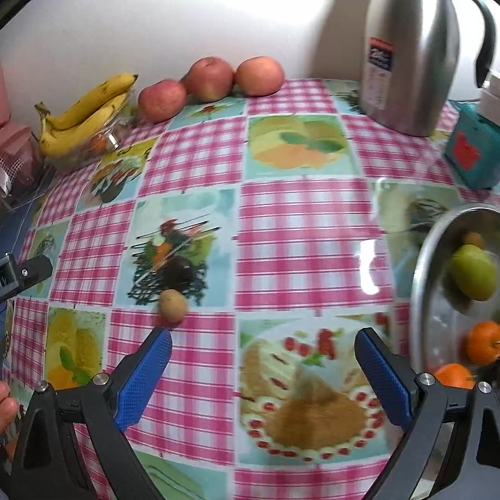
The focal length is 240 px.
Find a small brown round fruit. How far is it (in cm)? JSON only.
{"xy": [172, 306], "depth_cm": 16.1}
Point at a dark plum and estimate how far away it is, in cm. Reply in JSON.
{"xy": [181, 270], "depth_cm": 17.4}
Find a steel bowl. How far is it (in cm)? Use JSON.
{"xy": [422, 269], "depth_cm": 13.5}
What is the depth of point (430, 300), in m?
0.151
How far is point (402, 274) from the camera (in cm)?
16.8
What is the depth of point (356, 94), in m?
0.277
